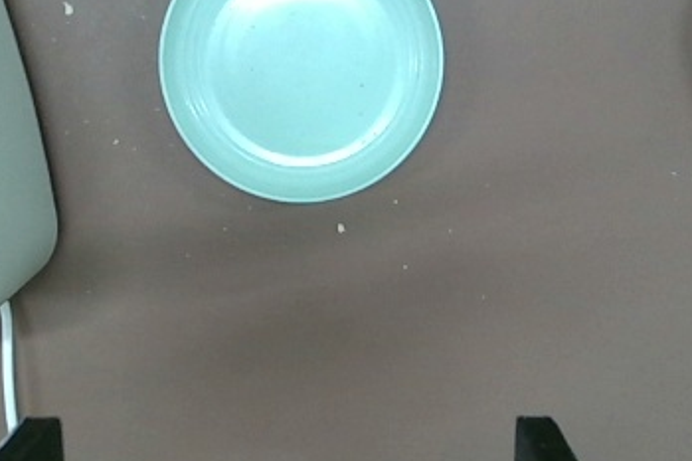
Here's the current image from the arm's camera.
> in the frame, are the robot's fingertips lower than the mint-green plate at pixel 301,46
Yes.
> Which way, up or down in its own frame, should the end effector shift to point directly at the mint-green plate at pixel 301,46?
Up.
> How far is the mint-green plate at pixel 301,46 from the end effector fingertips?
411 millimeters.
